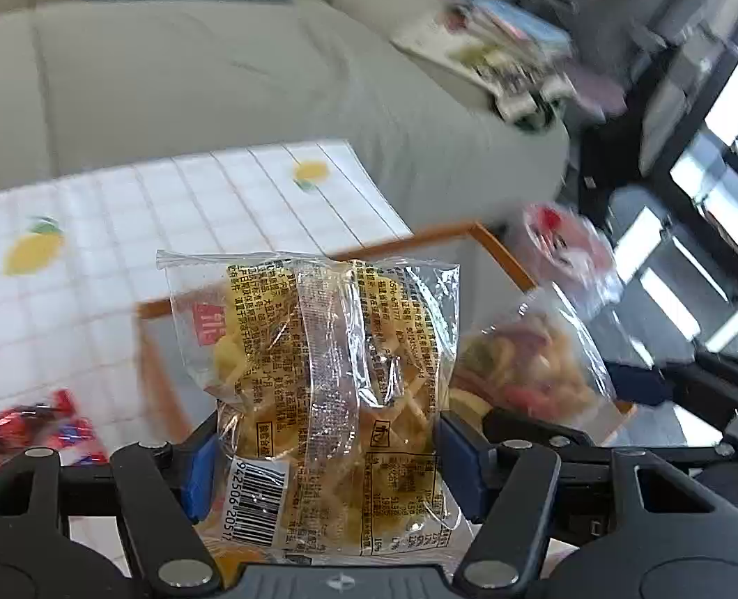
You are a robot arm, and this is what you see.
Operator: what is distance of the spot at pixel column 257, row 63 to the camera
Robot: The spot at pixel column 257, row 63 sits 75.6 centimetres from the camera.
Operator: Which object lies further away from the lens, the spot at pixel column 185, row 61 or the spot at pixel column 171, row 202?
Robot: Of the spot at pixel column 185, row 61 and the spot at pixel column 171, row 202, the more remote from the camera is the spot at pixel column 185, row 61.
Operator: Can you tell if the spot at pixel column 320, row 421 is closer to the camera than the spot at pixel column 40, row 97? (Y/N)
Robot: Y.
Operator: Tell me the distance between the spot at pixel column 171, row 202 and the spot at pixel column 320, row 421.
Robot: Between the spot at pixel column 171, row 202 and the spot at pixel column 320, row 421, the distance is 45.1 centimetres.
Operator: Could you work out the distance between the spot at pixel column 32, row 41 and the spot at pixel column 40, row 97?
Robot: The spot at pixel column 40, row 97 lies at a distance from the spot at pixel column 32, row 41 of about 21.2 centimetres.
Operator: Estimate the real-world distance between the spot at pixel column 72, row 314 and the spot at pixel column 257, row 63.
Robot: The actual distance between the spot at pixel column 72, row 314 and the spot at pixel column 257, row 63 is close to 54.4 centimetres.
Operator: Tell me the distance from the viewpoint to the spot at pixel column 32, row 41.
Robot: The camera sees the spot at pixel column 32, row 41 at a depth of 67.3 centimetres.
